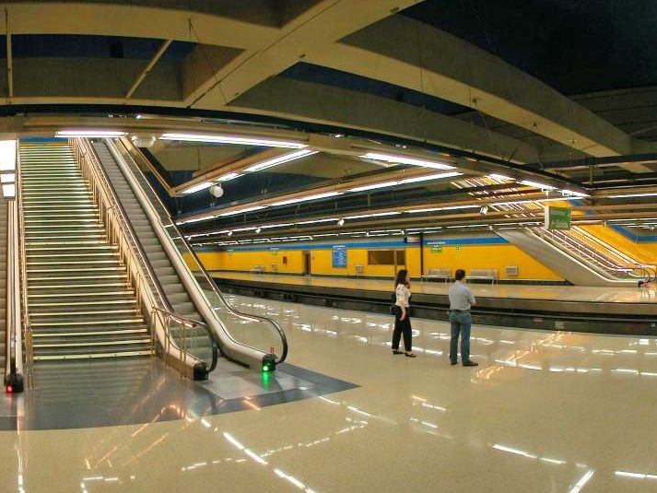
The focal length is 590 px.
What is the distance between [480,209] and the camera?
16.3m

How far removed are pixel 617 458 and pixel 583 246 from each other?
19.4 m

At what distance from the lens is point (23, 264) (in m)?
9.42

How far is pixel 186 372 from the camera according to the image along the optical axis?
7.61 meters

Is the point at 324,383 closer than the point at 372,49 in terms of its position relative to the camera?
No

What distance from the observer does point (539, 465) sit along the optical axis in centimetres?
421

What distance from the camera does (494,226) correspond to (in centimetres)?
2008

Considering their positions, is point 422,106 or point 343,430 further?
point 422,106

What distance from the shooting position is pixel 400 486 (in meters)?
3.87

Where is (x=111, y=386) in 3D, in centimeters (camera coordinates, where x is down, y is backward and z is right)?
(165, -698, -256)

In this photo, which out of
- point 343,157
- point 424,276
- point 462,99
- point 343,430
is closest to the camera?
point 343,430

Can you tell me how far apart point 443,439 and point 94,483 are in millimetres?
2669

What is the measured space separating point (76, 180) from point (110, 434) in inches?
463

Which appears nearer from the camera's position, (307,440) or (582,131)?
(307,440)

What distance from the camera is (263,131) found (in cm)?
507

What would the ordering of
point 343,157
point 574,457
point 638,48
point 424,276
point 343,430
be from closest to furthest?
1. point 574,457
2. point 343,430
3. point 638,48
4. point 343,157
5. point 424,276

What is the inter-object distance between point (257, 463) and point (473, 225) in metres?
16.2

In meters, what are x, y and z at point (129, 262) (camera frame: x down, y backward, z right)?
(0.29, -10.88, -3.66)

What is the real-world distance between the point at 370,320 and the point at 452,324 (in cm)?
650

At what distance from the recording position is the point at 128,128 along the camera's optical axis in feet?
15.2

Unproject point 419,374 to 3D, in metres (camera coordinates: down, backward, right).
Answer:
(1.66, -7.62, 1.18)

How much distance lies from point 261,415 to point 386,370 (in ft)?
8.63

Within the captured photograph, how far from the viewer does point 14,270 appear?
9261 millimetres
